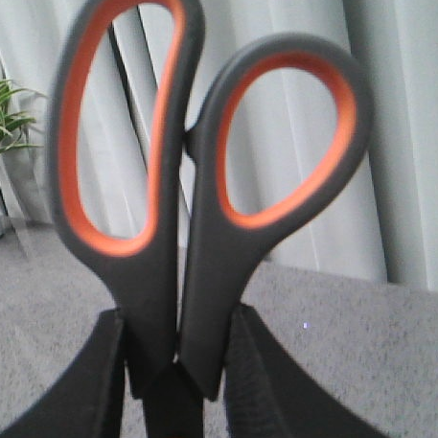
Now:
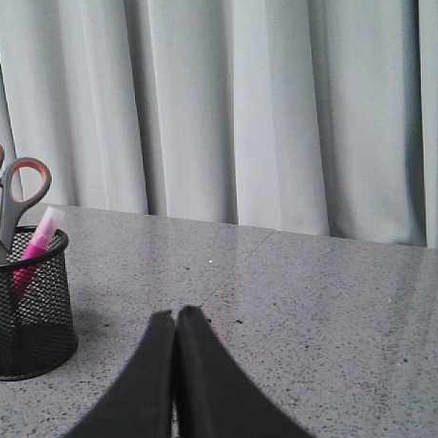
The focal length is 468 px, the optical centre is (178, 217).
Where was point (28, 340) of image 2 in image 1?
out of view
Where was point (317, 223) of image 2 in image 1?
out of view
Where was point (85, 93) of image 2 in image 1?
[272, 101]
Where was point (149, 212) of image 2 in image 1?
[386, 273]
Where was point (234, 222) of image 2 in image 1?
out of view
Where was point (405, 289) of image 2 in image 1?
out of view
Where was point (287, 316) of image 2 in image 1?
out of view
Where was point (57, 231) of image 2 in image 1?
out of view
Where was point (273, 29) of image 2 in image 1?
out of view
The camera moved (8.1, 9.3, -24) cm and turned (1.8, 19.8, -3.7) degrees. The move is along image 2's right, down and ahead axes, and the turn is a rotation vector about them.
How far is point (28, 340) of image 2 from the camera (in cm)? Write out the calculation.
In image 1: out of view, so can't triangulate
Depth ≈ 35.9 cm
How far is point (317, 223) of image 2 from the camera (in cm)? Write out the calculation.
In image 1: out of view, so can't triangulate
Depth ≈ 64.7 cm
